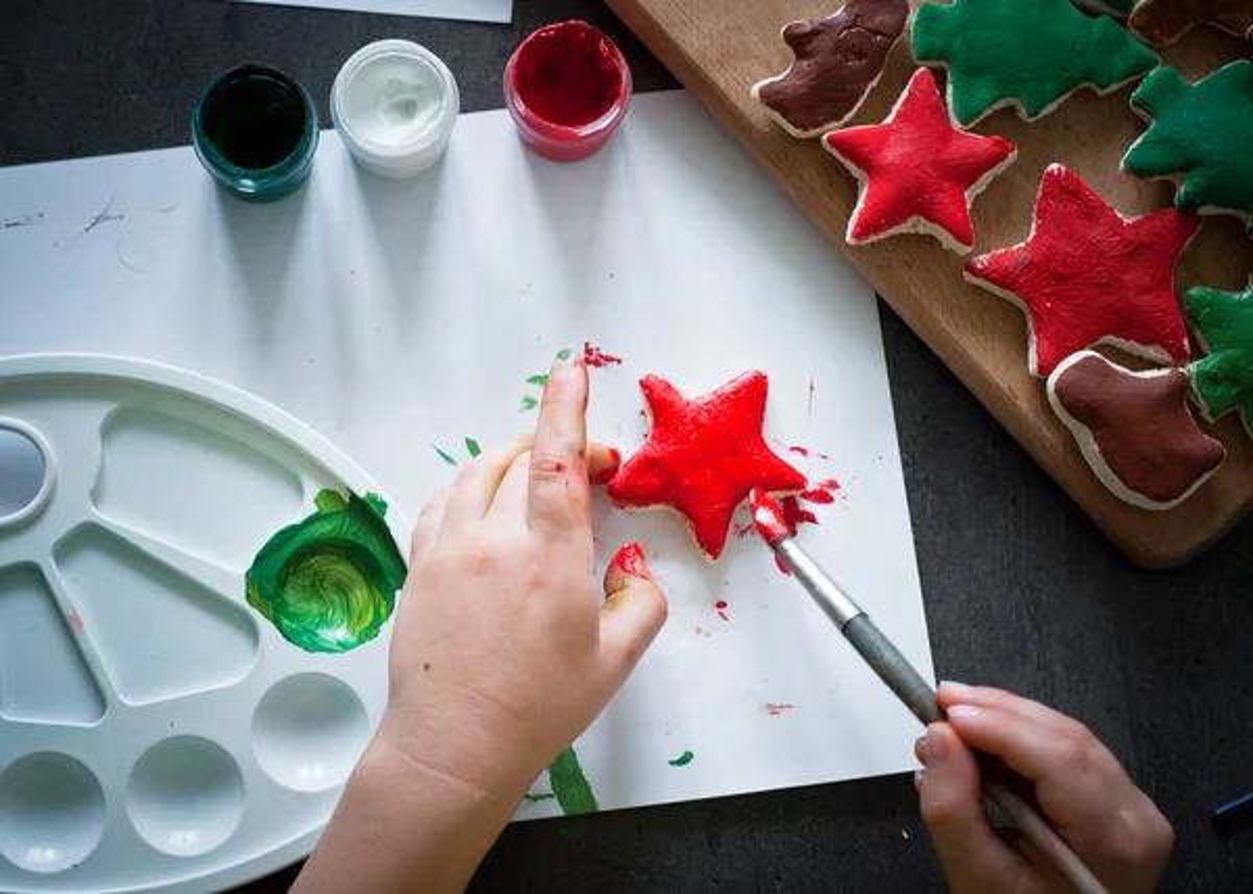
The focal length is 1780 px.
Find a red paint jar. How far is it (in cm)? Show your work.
Location: (566, 90)
Edges: (560, 159), (573, 21)
Size in the image = sqrt((573 - 560)^2 + (159 - 21)^2) = 139 px
Real size: about 4.1 cm
Distance = focal length * real size / size in the image = 1780 * 4.1 / 139 = 52.5 cm
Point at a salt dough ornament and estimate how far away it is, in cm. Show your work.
Location: (1093, 276)
Edges: (970, 260), (1178, 306)
Size in the image = sqrt((1178 - 970)^2 + (306 - 260)^2) = 213 px
Real size: about 6.3 cm
Distance = focal length * real size / size in the image = 1780 * 6.3 / 213 = 52.6 cm
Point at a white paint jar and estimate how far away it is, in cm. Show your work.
Location: (395, 107)
Edges: (385, 40), (404, 178)
Size in the image = sqrt((404 - 385)^2 + (178 - 40)^2) = 139 px
Real size: about 4.2 cm
Distance = focal length * real size / size in the image = 1780 * 4.2 / 139 = 53.8 cm
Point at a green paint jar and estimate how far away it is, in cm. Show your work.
Location: (255, 132)
Edges: (237, 67), (276, 199)
Size in the image = sqrt((276 - 237)^2 + (199 - 67)^2) = 138 px
Real size: about 4.1 cm
Distance = focal length * real size / size in the image = 1780 * 4.1 / 138 = 52.9 cm
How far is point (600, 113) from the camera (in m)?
0.536
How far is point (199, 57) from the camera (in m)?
0.547
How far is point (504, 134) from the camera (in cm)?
54.7
